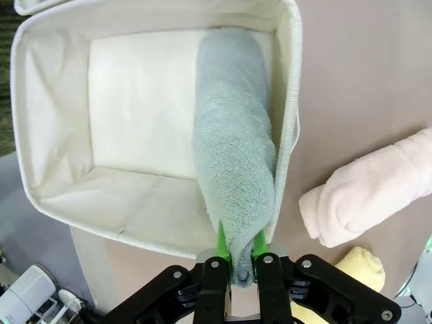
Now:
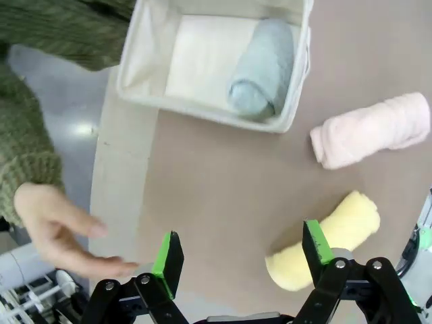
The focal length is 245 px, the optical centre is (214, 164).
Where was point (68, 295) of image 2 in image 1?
[77, 312]
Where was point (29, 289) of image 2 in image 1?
[39, 317]
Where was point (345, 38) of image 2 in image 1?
[343, 40]
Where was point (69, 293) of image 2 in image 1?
[76, 309]
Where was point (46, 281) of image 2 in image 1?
[52, 303]
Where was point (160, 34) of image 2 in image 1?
[62, 85]
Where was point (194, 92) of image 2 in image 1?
[131, 153]
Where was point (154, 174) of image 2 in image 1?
[116, 247]
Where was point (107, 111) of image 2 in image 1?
hidden
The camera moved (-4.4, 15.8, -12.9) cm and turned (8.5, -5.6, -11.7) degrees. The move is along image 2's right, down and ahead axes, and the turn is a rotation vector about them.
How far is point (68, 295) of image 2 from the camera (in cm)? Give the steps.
In image 1: (77, 312)
Lens distortion: too large to triangulate
Estimated depth ≈ 209.1 cm
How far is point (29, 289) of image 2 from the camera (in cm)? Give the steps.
In image 1: (39, 317)
Lens distortion: too large to triangulate
Estimated depth ≈ 198.2 cm
